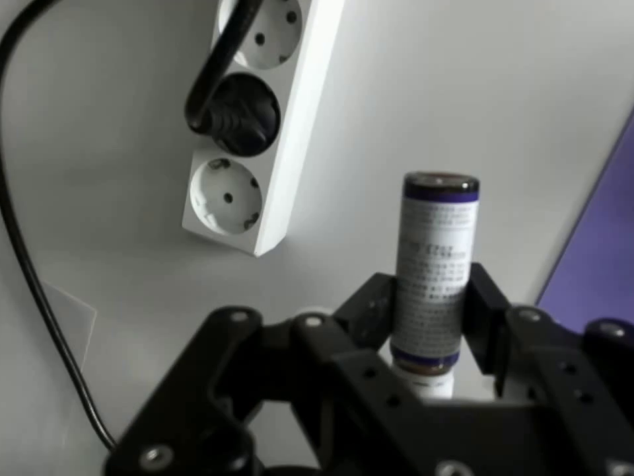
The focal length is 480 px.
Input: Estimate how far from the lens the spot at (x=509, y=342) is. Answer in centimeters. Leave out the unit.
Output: 12
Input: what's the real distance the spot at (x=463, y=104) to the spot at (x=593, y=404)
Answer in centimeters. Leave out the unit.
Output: 18
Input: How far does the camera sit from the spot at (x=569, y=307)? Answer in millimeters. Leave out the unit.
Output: 249
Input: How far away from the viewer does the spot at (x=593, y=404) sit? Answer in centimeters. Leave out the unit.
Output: 9
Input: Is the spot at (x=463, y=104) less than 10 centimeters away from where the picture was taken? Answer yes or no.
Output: no
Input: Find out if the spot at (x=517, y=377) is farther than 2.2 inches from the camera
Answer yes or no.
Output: yes
